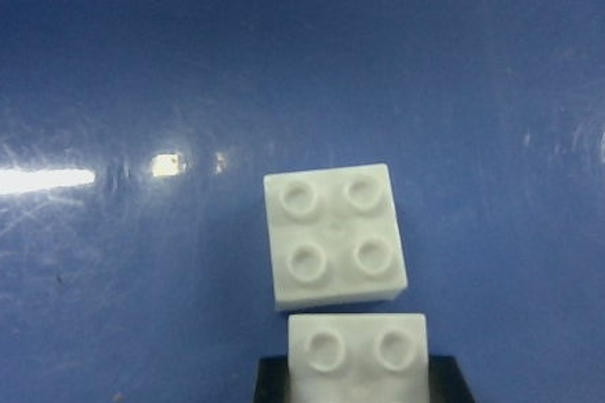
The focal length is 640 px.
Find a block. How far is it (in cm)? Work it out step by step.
Position in the image: (357, 366)
Edge pixels: (292, 389), (427, 389)
Span in the image = 427 − 292 = 135 px
Actual span ≈ 3.0 cm
Depth = focal length × actual span / span in the image = 640 × 3.0 / 135 = 14.2 cm
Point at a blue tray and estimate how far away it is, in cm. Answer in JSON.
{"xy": [120, 28], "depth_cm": 19.5}
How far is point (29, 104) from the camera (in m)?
0.184
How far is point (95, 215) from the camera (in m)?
0.174
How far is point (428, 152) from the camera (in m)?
0.187
